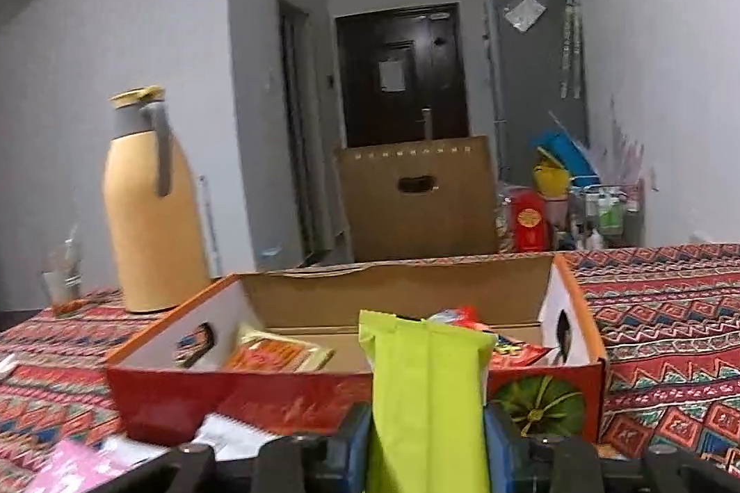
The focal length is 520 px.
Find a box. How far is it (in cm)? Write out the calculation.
Position in the image: (416, 200)
Opposite edges: (345, 207), (495, 194)
Span in the image = √((495 - 345)² + (207 - 194)²) = 151 px
Physical span ≈ 37.4 cm
Depth = focal length · physical span / span in the image = 520 · 37.4 / 151 = 128.8 cm
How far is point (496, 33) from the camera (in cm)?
281.2
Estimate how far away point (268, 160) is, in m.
3.144
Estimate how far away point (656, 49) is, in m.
1.590
